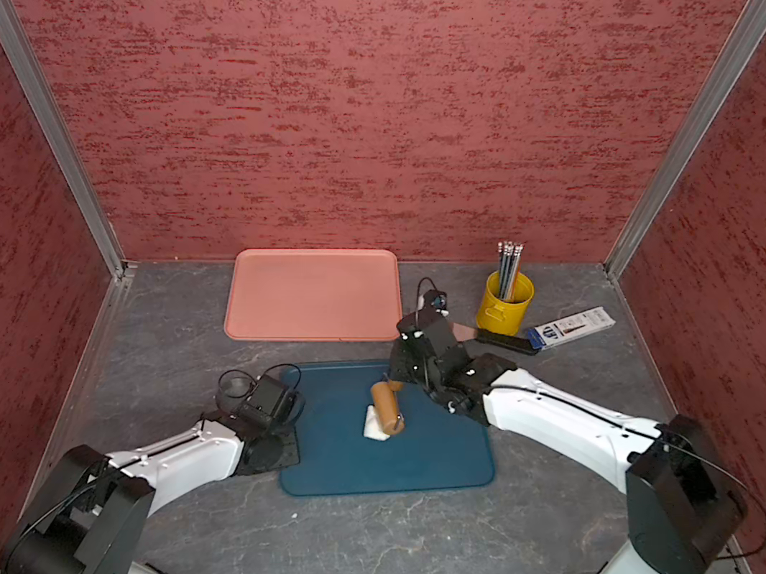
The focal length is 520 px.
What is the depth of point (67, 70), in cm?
91.4
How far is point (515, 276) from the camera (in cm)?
104.0
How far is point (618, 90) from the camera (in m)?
0.94
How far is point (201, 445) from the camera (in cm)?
59.0
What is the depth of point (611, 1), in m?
0.83
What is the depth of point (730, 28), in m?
0.86
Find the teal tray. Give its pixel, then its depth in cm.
(433, 447), 93.4 cm
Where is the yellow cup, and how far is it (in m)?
(496, 315), 1.042 m
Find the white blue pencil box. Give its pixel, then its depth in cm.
(550, 333), 109.5 cm
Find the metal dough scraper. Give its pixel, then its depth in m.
(489, 338), 1.085 m
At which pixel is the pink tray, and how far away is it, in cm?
(275, 294), 118.1 cm
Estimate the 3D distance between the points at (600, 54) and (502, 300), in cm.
46.0
